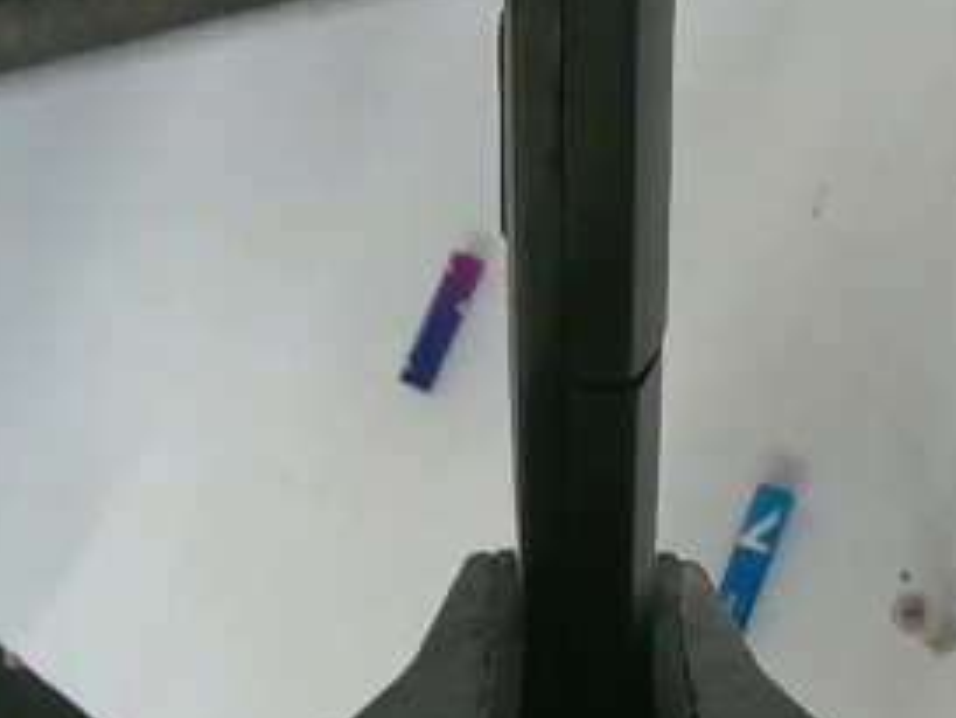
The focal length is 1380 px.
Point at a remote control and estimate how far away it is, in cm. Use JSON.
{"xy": [590, 113], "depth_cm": 9.8}
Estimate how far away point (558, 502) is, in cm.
10.9
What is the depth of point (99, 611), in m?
0.438
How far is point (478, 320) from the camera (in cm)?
40.9
